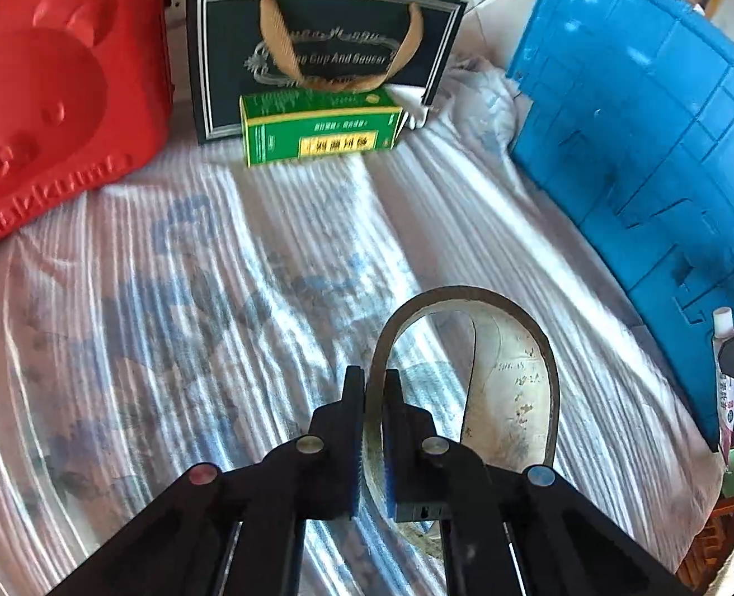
Prompt: What depth does the camera see point column 643, row 427 at?
Response: 24.3 centimetres.

Prompt: Taking 70 centimetres as the threshold, is point column 461, row 154 beyond it from the camera?
Response: Nope.

Prompt: How far are point column 624, row 372 and point column 180, row 241 from each other?
Response: 42.7 centimetres.

Prompt: how far between point column 513, row 482 and point column 545, row 164
Response: 39.2 centimetres.

Prompt: Point column 180, row 241 — depth?
Response: 24.7 centimetres.

Prompt: What's the depth of point column 513, row 482 in this frame?
Response: 6.6 centimetres.

Prompt: Kindly provide the distance between point column 461, row 154 and point column 643, row 427.
Response: 36.2 centimetres.

